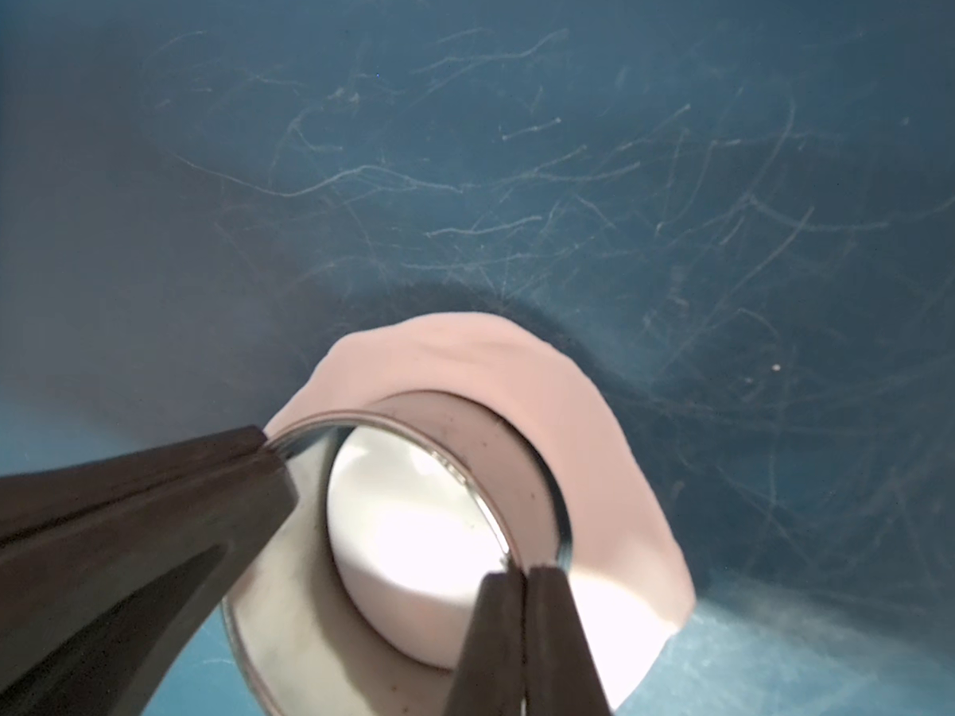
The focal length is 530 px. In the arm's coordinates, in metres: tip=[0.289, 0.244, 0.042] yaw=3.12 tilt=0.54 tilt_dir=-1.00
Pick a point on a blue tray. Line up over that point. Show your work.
Blue tray: at (906, 88)
Where the gripper would land: (545, 569)
Offset right in the image ≈ 0.065 m
Offset up in the image ≈ 0.088 m
Image right, in the arm's axes = (cos(yaw), sin(yaw)) = (cos(3.12), sin(3.12)) = (-1.000, 0.022)
Image up, in the arm's axes = (-sin(yaw), cos(yaw)) = (-0.022, -1.000)
Move = offset right · image right + offset up · image up = 0.065 · (-1.000, 0.022) + 0.088 · (-0.022, -1.000) = (-0.067, -0.087) m
New position = tip + move = (0.289, 0.244) + (-0.067, -0.087) = (0.222, 0.157) m
Distance to move = √((-0.067)² + (-0.087)²) = 0.110 m
Already lined up (within 0.02 m)? 0.110 ≥ 0.02, so no
